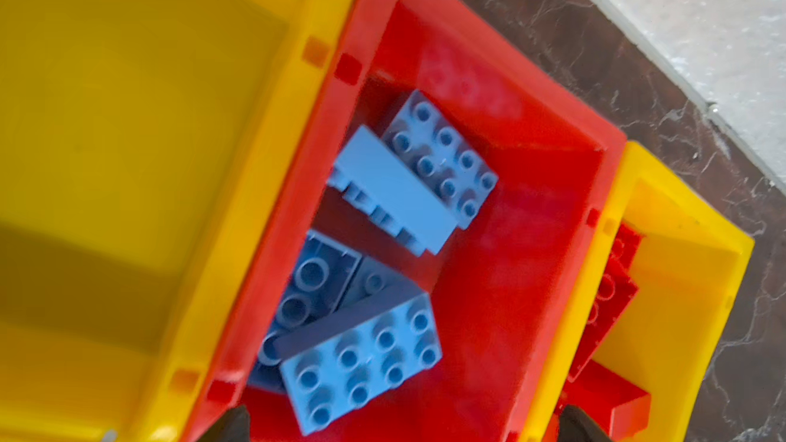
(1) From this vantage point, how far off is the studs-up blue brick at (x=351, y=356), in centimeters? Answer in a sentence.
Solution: Relative to the camera, the studs-up blue brick at (x=351, y=356) sits at a depth of 15.9 cm.
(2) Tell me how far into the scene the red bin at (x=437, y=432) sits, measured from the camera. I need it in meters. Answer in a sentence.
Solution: The range from the camera to the red bin at (x=437, y=432) is 0.185 m.
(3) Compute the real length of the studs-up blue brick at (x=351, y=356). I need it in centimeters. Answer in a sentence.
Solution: Taking its longest dimension, the studs-up blue brick at (x=351, y=356) measures about 6.3 cm.
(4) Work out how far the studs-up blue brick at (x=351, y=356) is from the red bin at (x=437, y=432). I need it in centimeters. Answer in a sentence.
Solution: The distance of the studs-up blue brick at (x=351, y=356) from the red bin at (x=437, y=432) is about 6.2 cm.
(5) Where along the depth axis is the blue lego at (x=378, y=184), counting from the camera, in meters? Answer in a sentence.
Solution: The blue lego at (x=378, y=184) appears at a camera distance of 0.170 m.
